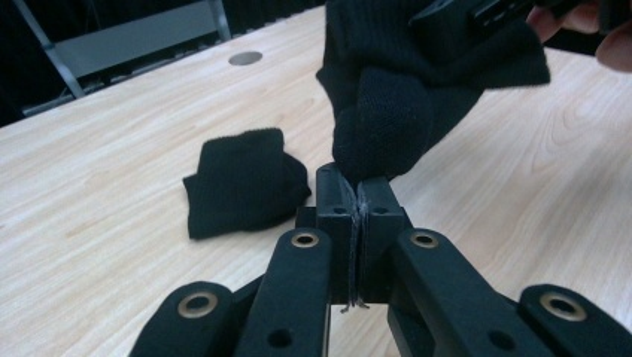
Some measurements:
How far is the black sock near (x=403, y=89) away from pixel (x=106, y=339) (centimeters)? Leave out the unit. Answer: 20.9
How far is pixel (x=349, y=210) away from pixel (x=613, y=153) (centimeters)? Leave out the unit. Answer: 29.2
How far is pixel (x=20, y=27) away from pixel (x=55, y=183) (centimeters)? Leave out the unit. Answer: 147.3
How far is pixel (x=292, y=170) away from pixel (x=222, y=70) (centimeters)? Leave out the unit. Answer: 26.6
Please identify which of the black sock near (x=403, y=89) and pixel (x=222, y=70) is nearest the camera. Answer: black sock near (x=403, y=89)
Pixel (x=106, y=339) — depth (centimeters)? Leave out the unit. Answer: 18.5
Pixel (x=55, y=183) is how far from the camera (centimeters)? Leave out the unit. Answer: 29.5
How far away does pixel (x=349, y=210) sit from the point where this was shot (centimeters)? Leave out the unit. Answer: 8.4
